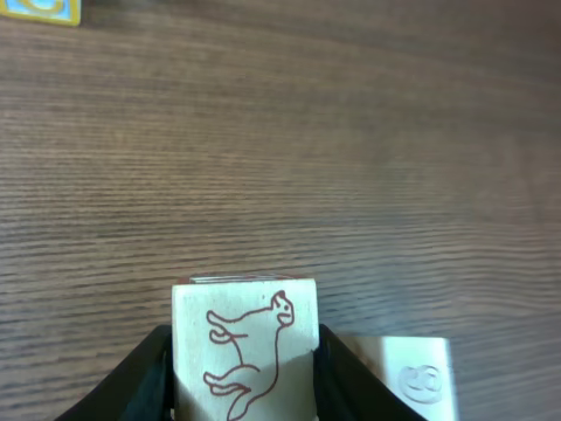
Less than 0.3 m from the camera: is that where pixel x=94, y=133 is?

Yes.

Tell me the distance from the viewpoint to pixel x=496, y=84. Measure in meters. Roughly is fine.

It's roughly 0.25 m from the lens.

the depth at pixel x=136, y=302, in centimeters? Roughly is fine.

Around 13 cm.

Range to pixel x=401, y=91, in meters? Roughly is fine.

About 0.21 m from the camera.

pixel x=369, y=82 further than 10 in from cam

No.

